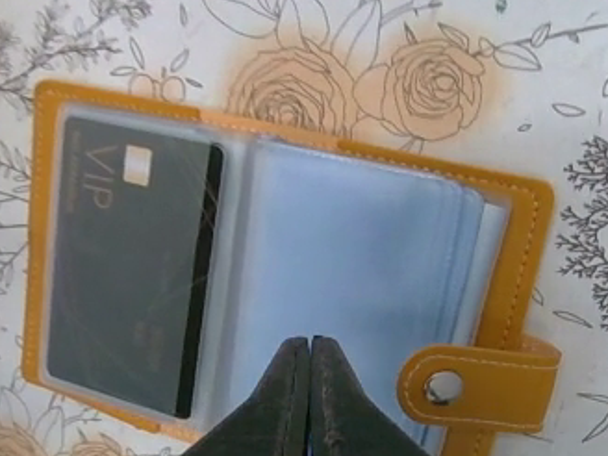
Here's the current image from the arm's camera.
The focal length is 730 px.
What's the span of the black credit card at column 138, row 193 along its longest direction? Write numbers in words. Eight centimetres
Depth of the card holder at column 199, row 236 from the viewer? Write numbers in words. Twenty-one centimetres
